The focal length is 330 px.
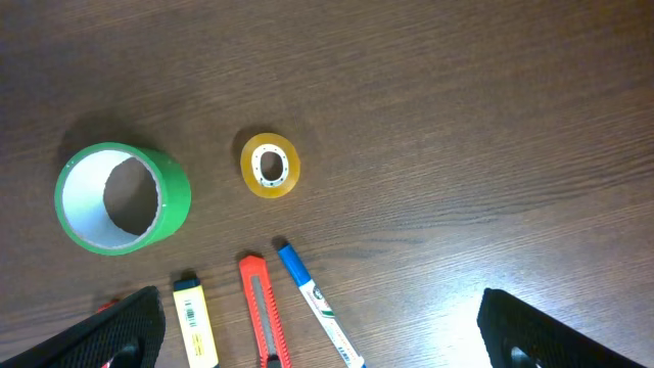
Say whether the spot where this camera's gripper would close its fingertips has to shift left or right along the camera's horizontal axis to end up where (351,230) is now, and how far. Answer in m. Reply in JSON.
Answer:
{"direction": "right", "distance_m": 0.025}

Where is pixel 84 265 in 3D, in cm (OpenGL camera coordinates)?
(-22.7, -7.8, -31.0)

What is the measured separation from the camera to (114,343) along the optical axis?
0.073m

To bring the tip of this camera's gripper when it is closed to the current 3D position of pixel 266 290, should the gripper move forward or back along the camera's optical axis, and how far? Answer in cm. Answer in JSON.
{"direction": "forward", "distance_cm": 21.0}

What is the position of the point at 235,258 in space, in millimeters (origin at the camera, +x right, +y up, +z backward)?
(-83, -71, -312)

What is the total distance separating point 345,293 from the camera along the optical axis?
314 mm

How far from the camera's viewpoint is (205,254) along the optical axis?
0.312m

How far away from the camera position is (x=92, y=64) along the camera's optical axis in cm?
30.8

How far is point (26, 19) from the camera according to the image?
0.307 m

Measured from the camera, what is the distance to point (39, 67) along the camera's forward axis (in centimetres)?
30.8

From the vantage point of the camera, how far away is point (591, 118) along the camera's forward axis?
1.033 ft

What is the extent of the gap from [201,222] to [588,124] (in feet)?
1.246

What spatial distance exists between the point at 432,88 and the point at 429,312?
213 millimetres

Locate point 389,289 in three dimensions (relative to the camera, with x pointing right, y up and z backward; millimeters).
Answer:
(62, -101, -315)

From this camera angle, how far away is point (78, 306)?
31.1 cm

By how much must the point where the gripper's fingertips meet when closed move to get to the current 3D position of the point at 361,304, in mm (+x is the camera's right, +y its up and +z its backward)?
(35, -80, -220)

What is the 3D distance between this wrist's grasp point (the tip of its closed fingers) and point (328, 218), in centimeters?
21.8

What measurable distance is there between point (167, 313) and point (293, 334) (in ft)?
0.399

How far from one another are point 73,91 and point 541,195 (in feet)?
1.491

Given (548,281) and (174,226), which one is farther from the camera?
(548,281)

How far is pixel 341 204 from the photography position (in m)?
0.313

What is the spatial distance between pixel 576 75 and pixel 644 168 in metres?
0.111

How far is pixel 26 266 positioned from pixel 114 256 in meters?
0.084
